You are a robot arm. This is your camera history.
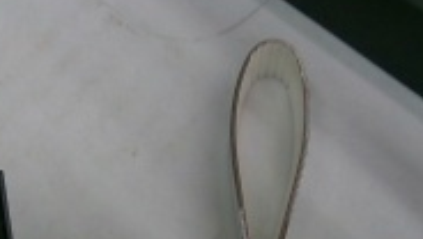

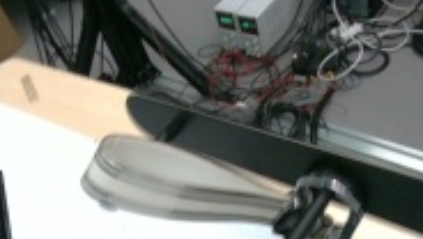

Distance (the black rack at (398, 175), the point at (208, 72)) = 54.5 inches
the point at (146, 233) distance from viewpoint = 15.3 inches
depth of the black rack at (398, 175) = 5.4 inches
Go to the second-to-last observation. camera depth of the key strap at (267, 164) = 5.6 inches
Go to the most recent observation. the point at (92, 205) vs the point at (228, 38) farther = The point at (228, 38)
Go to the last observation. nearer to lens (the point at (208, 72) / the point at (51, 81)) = The point at (51, 81)
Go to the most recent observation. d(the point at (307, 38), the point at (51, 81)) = 39.2 inches
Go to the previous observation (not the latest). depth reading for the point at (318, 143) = 5.7 inches
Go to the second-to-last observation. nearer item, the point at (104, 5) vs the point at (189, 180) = The point at (189, 180)
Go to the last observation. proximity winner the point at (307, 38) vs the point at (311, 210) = The point at (311, 210)
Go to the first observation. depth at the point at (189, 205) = 5.4 inches
